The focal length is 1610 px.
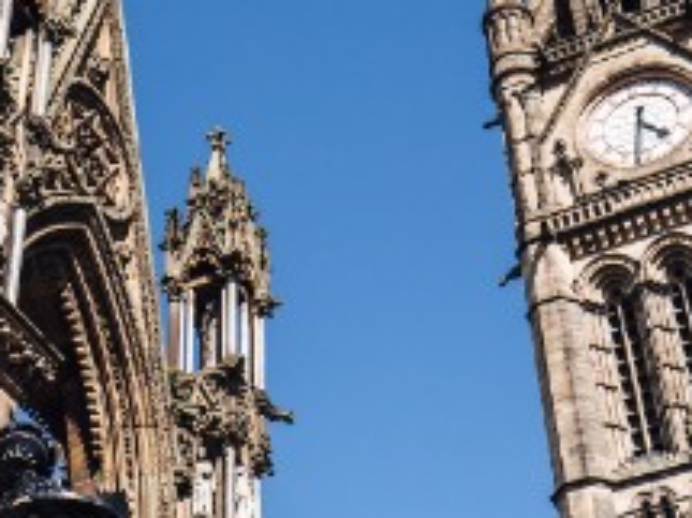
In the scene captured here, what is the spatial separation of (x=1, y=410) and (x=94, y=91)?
5782 millimetres

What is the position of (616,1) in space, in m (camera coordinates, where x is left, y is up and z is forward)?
(-8.99, 8.59, 54.13)

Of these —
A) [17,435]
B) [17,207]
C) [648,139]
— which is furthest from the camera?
[648,139]

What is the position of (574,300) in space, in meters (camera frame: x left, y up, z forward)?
(-6.39, -1.17, 45.45)

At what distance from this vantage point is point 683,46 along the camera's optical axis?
50270 mm

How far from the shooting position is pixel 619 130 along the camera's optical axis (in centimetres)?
4944

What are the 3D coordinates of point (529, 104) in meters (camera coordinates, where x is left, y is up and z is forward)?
(-5.77, 4.87, 51.08)

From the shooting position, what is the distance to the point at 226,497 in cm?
1442

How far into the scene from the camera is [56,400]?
47.5ft

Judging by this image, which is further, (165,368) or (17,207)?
(165,368)

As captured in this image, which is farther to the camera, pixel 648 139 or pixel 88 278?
pixel 648 139

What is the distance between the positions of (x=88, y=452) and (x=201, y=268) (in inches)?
109

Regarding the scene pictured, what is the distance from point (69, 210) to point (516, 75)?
3909 cm

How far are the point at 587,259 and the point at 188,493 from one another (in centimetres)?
3335

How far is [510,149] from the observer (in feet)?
164

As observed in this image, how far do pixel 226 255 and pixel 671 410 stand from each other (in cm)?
2871

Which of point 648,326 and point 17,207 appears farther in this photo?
point 648,326

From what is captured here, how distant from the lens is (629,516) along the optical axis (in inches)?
1620

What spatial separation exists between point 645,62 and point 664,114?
7.13ft

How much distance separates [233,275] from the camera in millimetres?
16181

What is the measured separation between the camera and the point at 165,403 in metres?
14.5

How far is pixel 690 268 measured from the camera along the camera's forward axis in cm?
4551

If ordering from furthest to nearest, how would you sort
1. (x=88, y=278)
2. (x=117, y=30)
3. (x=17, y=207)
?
(x=117, y=30), (x=88, y=278), (x=17, y=207)
